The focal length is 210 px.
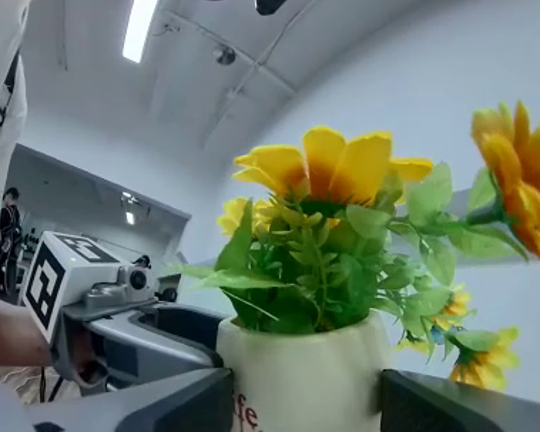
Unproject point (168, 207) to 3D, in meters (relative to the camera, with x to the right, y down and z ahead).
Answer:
(-1.331, -0.142, 2.813)

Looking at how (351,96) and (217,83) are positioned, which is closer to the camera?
(351,96)

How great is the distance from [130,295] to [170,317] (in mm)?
41

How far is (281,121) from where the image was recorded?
1.960 m

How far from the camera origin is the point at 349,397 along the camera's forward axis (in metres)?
0.064

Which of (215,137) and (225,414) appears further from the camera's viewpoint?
(215,137)

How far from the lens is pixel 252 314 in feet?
0.310

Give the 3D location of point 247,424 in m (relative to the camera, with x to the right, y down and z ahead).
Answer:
(-0.015, 0.095, 0.072)

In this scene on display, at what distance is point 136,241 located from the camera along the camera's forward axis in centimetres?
535.2

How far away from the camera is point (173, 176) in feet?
9.578

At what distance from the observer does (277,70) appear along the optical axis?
6.276 feet

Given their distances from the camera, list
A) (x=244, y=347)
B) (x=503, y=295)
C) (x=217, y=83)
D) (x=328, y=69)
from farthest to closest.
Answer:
(x=217, y=83), (x=328, y=69), (x=503, y=295), (x=244, y=347)

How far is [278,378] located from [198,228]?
294.8 centimetres

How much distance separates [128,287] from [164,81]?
297.8cm

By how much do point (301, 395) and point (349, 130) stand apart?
3.604 ft

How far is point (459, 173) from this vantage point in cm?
44.7

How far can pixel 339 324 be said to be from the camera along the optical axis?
85mm

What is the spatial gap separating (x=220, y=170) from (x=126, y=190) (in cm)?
132.2

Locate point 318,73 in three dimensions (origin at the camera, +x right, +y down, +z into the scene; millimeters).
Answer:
(389, -1304, 1810)

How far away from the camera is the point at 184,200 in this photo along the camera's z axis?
290.6cm

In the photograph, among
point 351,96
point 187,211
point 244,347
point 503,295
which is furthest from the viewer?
point 187,211

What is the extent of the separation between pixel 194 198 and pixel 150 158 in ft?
2.633
